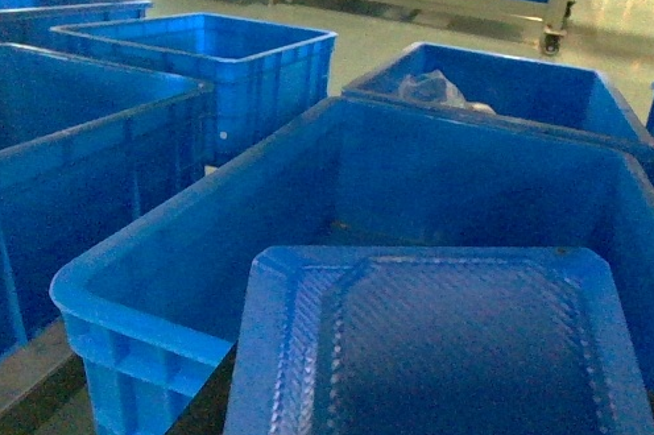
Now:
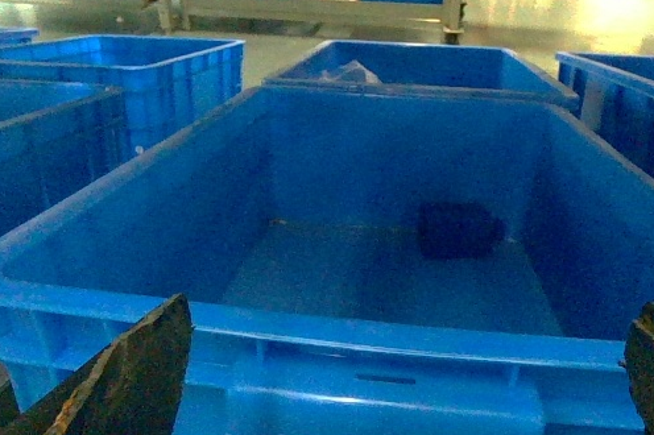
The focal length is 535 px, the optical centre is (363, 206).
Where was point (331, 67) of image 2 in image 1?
[415, 73]
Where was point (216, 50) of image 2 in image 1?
[308, 43]
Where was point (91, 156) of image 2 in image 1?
[178, 146]
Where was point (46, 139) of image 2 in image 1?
[142, 131]
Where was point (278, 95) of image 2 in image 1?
[355, 108]
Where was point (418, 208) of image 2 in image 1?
[474, 235]
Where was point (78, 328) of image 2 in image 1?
[138, 348]
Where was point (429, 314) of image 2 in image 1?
hidden
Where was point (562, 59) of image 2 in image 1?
out of view
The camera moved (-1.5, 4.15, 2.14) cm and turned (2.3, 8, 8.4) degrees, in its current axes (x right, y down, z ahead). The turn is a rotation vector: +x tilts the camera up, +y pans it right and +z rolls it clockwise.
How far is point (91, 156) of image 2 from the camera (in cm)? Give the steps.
Same point in image 1: (178, 146)
Lens distortion: small
Corrected for the turn = (178, 146) rotated by (-2.3, -8, -8.4) degrees = (85, 200)
Disparity in y = 200 - 156 = 44 px
Pixels from centre = 200 - 206 = -6 px
Depth = (focal length · move down - pixels from centre · move ahead) / disparity = (535 · 4.15 - (-6) · 2.14) / 44 = (2220.25 - (-12.84)) / 44 = 2233.09 / 44 = 50.8 cm
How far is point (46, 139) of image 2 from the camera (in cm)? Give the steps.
Same point in image 1: (142, 131)
Lens distortion: small
Corrected for the turn = (142, 131) rotated by (-2.3, -8, -8.4) degrees = (42, 189)
Disparity in y = 189 - 139 = 50 px
Pixels from centre = 189 - 206 = -17 px
Depth = (focal length · move down - pixels from centre · move ahead) / disparity = (535 · 4.15 - (-17) · 2.14) / 50 = (2220.25 - (-36.38)) / 50 = 2256.63 / 50 = 45.1 cm
